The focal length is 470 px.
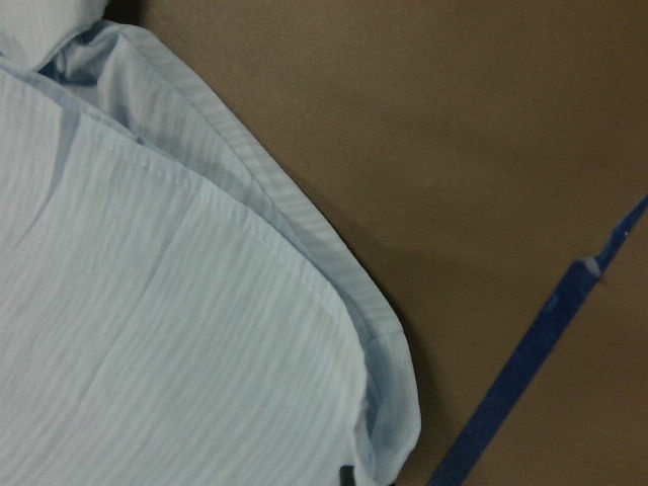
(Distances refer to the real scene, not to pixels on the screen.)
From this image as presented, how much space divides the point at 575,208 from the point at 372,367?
0.09 meters

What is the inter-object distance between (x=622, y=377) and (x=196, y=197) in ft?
0.54

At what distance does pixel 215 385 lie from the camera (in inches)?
7.28

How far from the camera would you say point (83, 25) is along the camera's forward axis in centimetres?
18.1

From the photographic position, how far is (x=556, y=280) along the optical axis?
0.16m

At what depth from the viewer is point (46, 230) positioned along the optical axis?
19.2 cm

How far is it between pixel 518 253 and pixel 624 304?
0.123ft

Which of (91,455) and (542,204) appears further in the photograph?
(91,455)

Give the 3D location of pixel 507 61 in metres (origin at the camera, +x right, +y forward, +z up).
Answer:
(0.061, 0.156, 0.060)

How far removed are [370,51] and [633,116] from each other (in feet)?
0.29

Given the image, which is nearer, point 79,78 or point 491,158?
point 491,158

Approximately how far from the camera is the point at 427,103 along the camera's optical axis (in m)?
0.16

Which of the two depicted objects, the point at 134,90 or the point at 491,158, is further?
the point at 134,90

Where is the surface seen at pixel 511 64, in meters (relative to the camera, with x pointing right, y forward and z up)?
(0.062, 0.155, 0.059)

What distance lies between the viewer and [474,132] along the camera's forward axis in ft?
0.53

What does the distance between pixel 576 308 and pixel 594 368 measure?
2.1 centimetres

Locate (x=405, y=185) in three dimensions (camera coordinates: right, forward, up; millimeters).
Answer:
(29, 167, 20)

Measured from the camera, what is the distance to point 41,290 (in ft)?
0.64

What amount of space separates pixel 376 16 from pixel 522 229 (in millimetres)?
89

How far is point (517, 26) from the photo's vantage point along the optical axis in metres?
0.15

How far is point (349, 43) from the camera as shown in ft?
0.55
